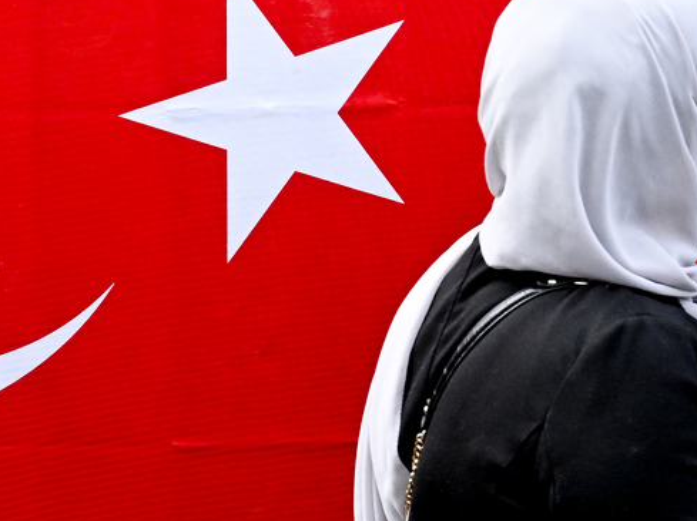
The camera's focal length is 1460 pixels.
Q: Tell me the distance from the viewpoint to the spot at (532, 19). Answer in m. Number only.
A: 1.29
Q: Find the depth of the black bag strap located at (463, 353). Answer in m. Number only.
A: 1.28
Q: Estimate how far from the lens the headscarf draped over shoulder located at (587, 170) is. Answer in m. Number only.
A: 1.25
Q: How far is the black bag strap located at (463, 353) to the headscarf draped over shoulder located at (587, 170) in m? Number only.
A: 0.19
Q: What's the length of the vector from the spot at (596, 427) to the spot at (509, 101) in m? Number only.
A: 0.30
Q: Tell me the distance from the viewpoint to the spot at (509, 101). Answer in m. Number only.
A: 1.29
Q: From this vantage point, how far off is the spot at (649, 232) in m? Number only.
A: 1.26
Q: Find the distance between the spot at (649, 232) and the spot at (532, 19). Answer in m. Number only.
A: 0.21
